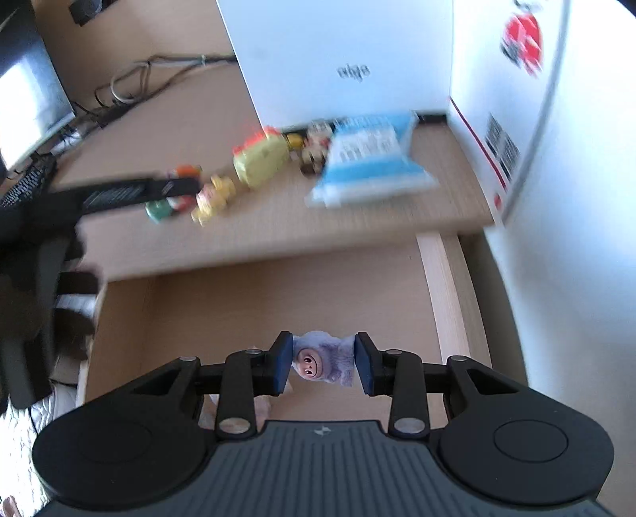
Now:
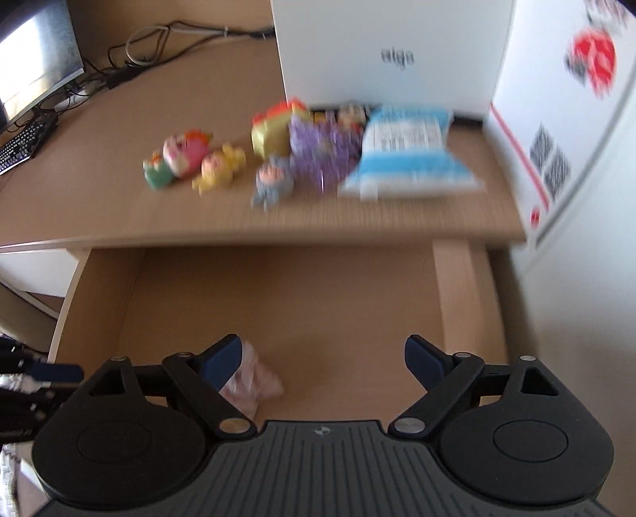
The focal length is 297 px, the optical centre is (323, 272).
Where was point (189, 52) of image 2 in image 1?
[172, 84]
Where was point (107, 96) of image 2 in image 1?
[100, 135]
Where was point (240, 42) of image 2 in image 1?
[219, 68]
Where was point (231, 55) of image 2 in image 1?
[211, 82]
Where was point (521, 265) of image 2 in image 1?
[495, 246]
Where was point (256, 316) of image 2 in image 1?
[263, 323]
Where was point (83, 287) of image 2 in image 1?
[104, 316]
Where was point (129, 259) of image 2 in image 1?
[143, 286]
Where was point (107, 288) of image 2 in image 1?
[126, 314]
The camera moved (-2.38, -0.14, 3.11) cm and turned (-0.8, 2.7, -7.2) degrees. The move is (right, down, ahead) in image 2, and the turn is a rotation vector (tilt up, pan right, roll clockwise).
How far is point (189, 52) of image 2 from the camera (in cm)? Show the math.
In image 1: (172, 84)
Lens distortion: too large to triangulate
Estimated depth ≈ 49.3 cm
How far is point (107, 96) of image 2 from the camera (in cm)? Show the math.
In image 1: (100, 135)
Lens distortion: too large to triangulate
Estimated depth ≈ 45.9 cm
